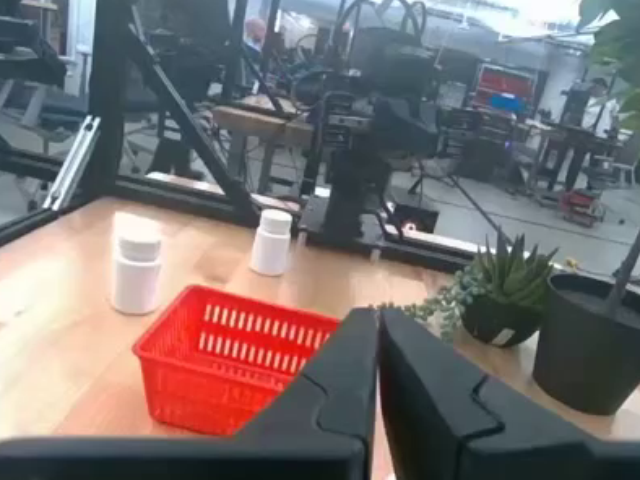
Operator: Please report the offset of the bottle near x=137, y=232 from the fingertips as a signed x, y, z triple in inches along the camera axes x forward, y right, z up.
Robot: 14.0, -6.8, 1.7
